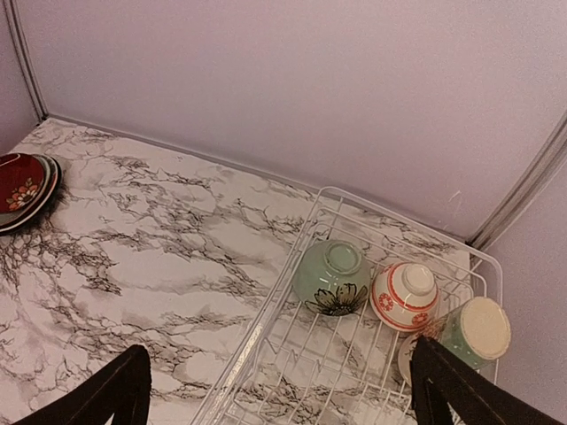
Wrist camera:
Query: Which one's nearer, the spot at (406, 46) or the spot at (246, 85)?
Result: The spot at (406, 46) is closer.
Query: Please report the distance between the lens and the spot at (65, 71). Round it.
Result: I'd say 23 inches.
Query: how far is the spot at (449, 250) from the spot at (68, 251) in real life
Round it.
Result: Roughly 27 inches in a straight line.
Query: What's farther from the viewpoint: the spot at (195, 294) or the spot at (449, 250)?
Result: I think the spot at (449, 250).
